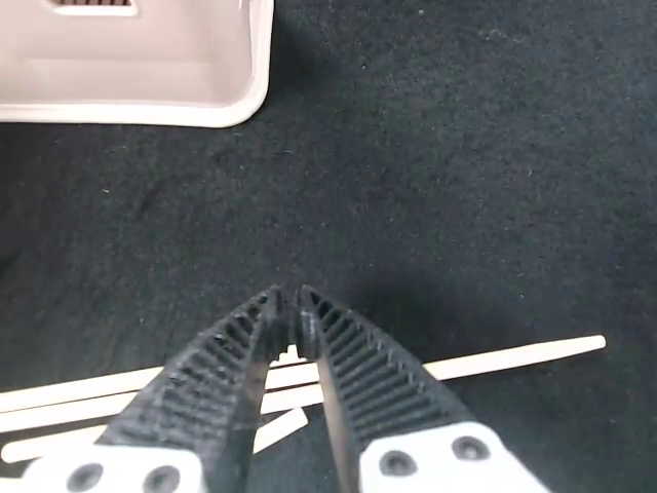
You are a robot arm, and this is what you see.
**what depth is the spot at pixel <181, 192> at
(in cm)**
17.0 cm.

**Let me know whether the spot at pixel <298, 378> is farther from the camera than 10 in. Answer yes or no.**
No.

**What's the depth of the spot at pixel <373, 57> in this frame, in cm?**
18.3 cm.

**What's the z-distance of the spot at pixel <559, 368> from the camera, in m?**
0.153 m.

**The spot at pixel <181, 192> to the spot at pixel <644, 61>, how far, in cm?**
18.4 cm.

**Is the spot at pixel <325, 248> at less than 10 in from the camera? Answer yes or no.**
Yes.

